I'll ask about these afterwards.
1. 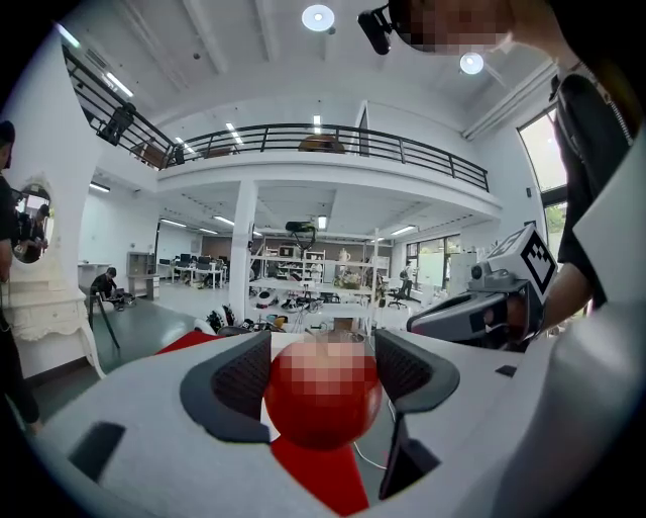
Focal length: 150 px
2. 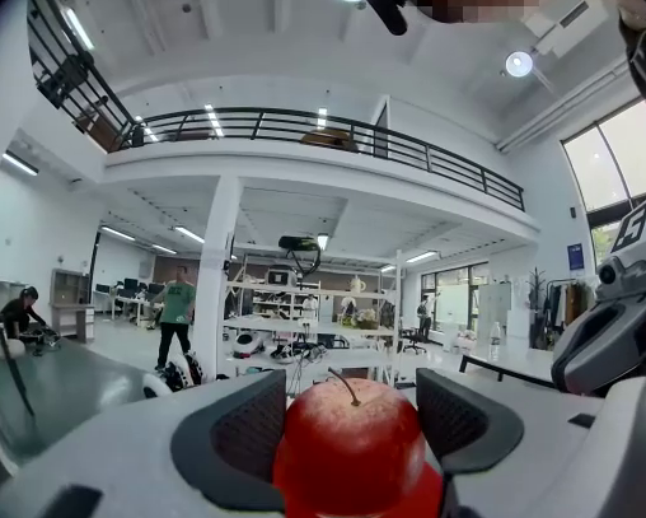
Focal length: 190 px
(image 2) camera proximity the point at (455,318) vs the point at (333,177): the point at (333,177)
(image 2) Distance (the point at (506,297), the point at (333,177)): 13.4 ft
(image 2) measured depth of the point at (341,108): 13.9 ft
